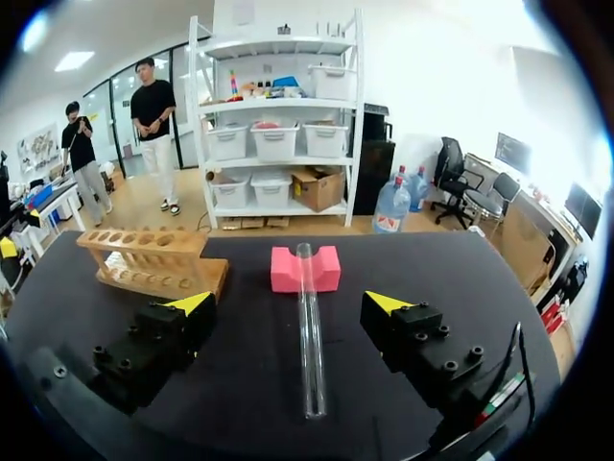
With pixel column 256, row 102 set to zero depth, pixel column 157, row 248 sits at -96.9cm.
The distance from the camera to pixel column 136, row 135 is 306.8cm.
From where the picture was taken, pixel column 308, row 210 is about 157.1cm away.
